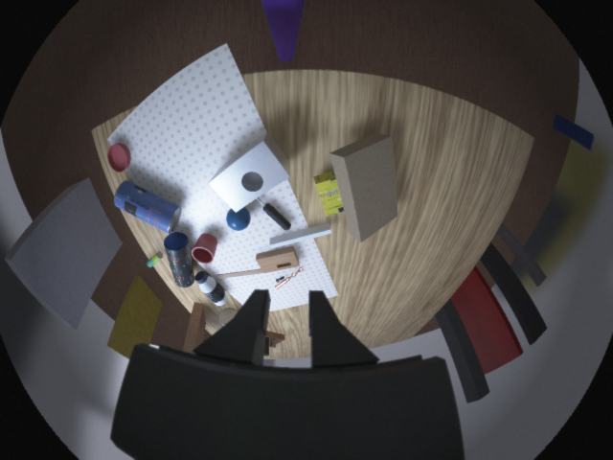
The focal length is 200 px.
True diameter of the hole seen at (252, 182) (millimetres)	30
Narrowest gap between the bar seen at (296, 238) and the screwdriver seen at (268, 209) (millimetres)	17
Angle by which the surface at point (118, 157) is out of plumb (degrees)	89
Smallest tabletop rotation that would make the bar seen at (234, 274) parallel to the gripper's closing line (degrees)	9
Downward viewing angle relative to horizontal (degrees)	51
